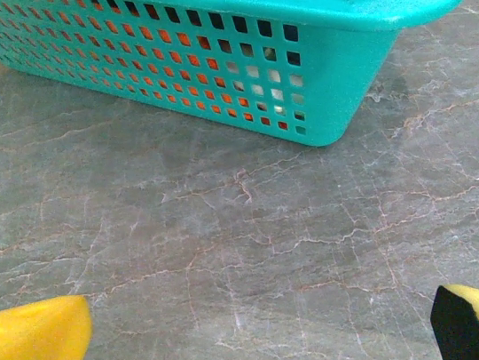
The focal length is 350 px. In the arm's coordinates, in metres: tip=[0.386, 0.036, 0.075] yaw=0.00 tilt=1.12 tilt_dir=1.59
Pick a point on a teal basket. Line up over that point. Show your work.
Teal basket: at (349, 68)
Spot straight below the gripper: (269, 355)
Error right in the image ≈ 0.037 m
Error up in the image ≈ 0.090 m
Image right, in the arm's axes = (cos(yaw), sin(yaw)) = (cos(0.00), sin(0.00)) = (1.000, 0.000)
Image up, in the arm's axes = (-sin(yaw), cos(yaw)) = (0.000, 1.000)
Move = error right × image right + error up × image up = 0.037 × (1.000, 0.000) + 0.090 × (0.000, 1.000) = (0.037, 0.090) m
New position = tip + move = (0.386, 0.036) + (0.037, 0.090) = (0.423, 0.126) m
Length of the move = √(0.037² + 0.090²) = 0.097 m
Lined up to begin with (within 0.02 m)? 0.097 ≥ 0.02, so no
